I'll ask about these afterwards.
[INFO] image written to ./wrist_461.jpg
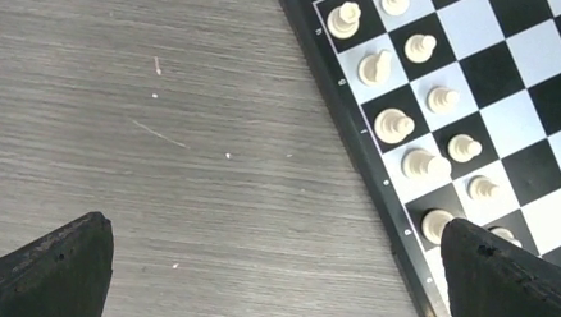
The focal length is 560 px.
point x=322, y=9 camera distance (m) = 0.317
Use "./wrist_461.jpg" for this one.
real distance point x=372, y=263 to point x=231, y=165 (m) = 0.105
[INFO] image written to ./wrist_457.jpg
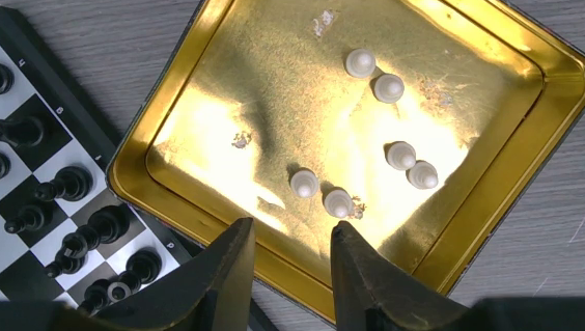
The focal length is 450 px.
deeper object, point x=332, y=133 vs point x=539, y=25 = point x=332, y=133
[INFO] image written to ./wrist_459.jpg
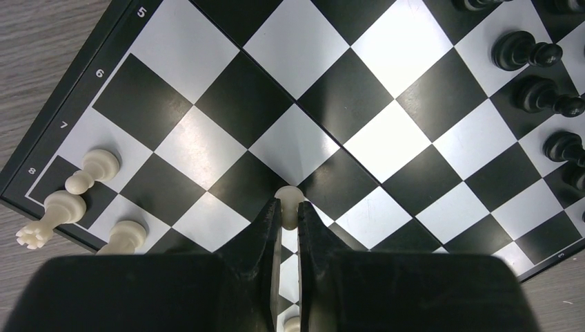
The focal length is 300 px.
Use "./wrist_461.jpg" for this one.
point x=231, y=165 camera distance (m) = 0.332
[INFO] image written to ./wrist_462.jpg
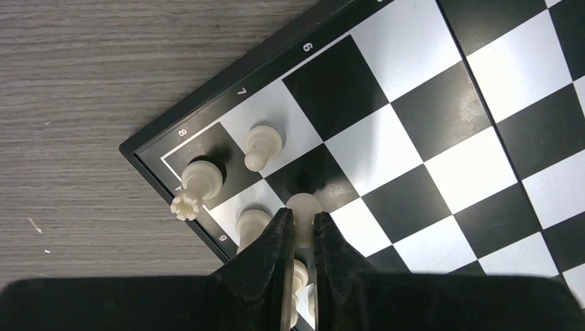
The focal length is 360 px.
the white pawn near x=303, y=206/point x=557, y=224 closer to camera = white pawn near x=303, y=206
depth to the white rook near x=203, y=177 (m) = 0.155
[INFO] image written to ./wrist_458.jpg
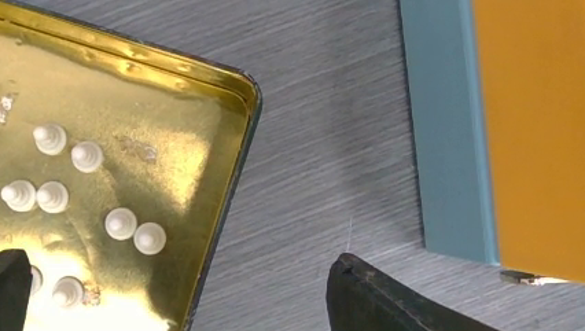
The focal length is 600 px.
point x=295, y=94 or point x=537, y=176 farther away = point x=295, y=94
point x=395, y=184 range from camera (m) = 0.318
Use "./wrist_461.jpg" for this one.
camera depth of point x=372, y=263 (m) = 0.338
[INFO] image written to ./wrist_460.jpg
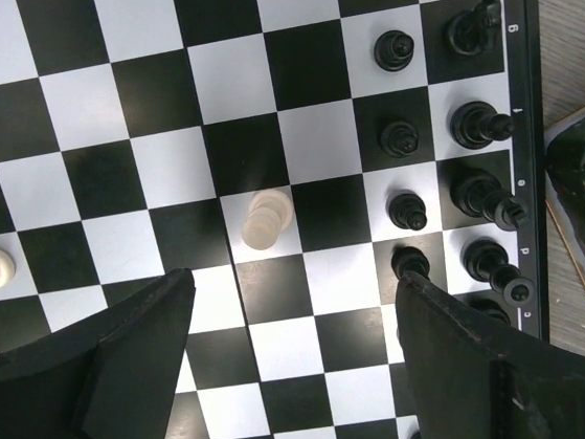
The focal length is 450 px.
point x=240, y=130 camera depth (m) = 0.192
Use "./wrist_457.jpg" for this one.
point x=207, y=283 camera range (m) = 0.088
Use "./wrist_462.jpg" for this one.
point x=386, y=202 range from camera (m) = 0.165
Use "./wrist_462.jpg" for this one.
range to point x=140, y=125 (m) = 0.174
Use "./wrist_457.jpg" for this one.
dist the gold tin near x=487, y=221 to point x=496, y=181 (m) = 0.029
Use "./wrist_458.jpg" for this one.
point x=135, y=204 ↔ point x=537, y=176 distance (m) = 0.179
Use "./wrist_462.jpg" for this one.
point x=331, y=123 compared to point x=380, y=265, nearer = point x=331, y=123
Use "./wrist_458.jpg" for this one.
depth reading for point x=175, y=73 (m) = 0.299
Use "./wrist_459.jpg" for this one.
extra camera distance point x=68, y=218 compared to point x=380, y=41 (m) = 0.021
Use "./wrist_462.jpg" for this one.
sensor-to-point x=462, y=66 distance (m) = 0.138
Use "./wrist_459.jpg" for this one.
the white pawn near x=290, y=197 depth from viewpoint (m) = 0.139
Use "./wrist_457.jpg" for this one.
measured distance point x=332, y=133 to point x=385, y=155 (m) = 0.032
